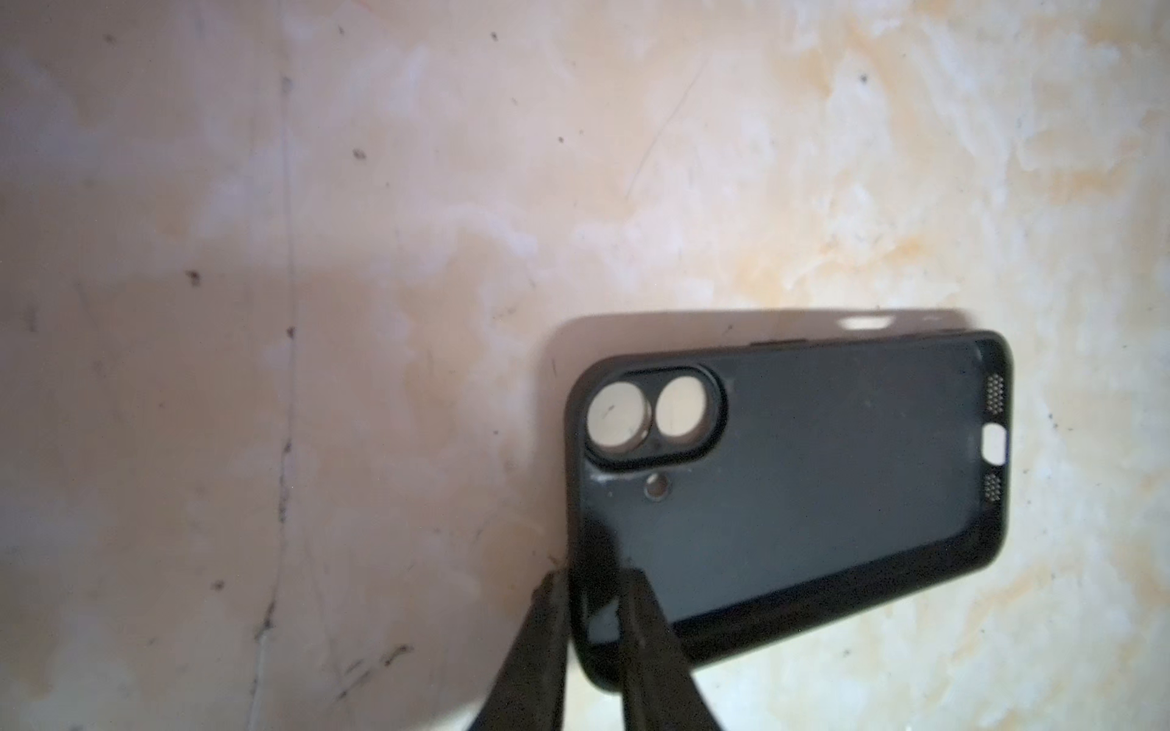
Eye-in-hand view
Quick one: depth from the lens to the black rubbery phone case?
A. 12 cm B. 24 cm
A
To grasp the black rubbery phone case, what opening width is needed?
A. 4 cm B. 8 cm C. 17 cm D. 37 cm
B
